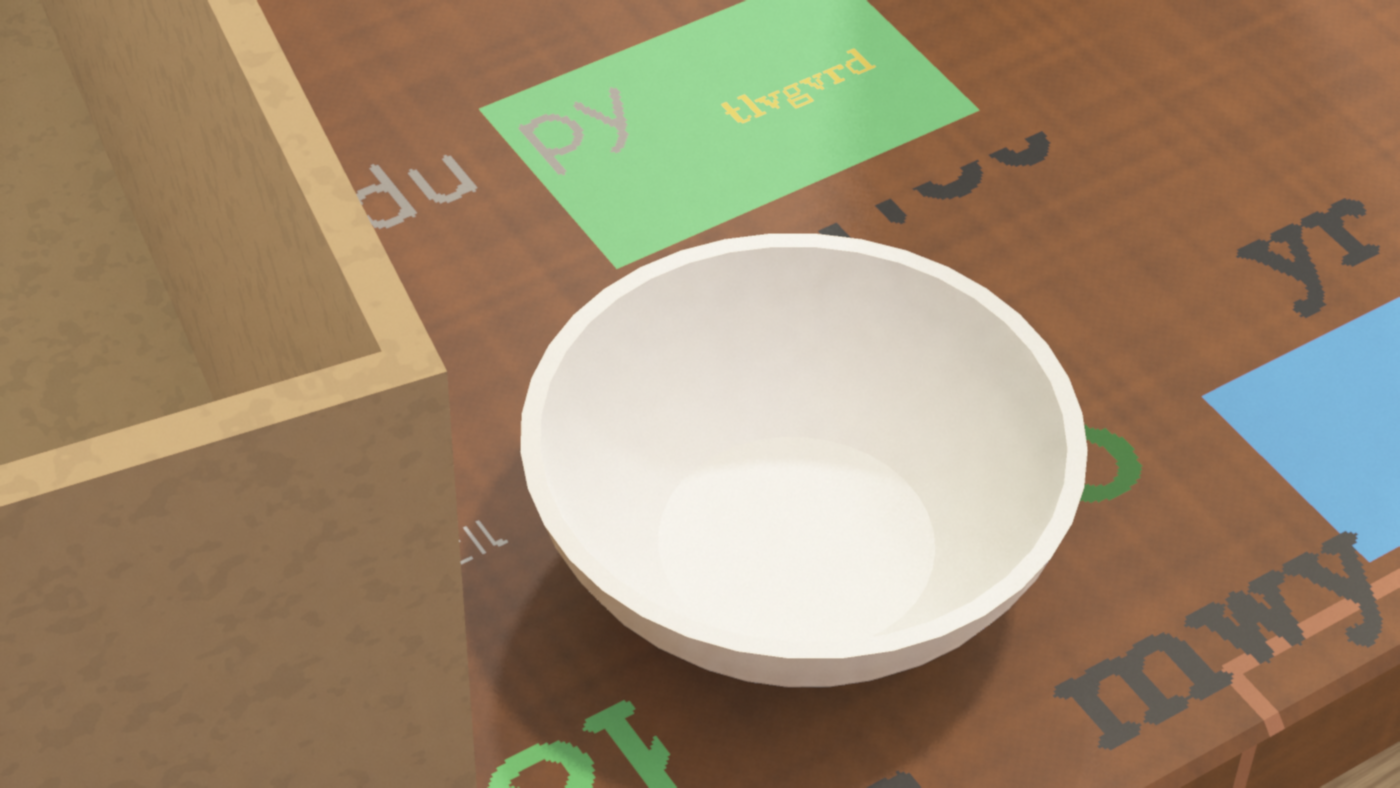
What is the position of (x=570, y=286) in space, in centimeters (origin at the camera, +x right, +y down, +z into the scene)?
(-2.3, -1.9, 50.6)

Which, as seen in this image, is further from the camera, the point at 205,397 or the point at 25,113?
the point at 25,113

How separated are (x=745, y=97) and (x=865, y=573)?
4.66 inches

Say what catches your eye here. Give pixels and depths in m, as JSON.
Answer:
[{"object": "bowl", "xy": [803, 456], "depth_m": 0.475}]

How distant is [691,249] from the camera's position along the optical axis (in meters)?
0.470

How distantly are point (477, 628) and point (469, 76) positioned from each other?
131 mm

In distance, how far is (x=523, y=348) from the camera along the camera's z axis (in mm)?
496

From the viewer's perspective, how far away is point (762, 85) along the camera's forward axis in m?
0.542

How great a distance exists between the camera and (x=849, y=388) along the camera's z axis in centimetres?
47.8

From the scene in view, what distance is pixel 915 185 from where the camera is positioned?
1.721ft

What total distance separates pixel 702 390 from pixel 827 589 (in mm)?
42

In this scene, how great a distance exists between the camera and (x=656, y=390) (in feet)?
1.547

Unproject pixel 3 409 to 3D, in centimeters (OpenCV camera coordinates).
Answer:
(-11.6, 0.3, 48.0)

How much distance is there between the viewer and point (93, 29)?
48.8 cm

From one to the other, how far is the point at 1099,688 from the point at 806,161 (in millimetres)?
126

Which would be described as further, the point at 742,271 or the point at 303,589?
the point at 742,271

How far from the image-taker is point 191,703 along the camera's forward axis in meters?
0.352
